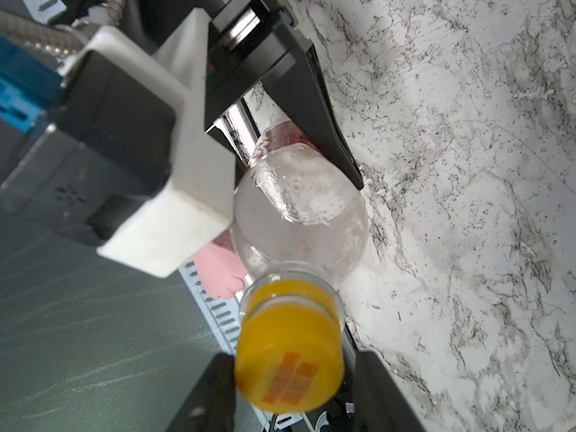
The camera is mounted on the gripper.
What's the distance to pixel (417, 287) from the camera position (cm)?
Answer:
35.8
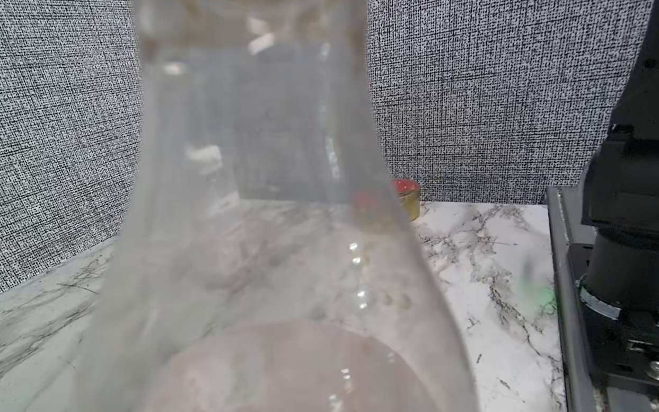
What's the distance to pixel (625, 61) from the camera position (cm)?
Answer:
53.0
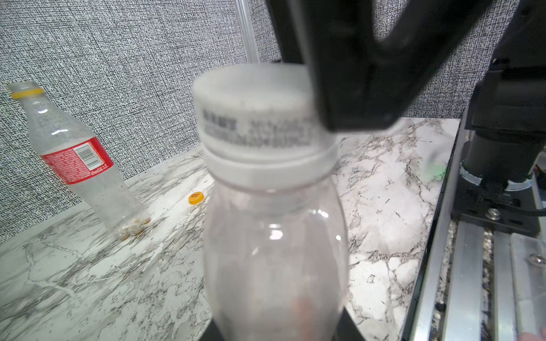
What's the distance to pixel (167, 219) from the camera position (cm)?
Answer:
35.8
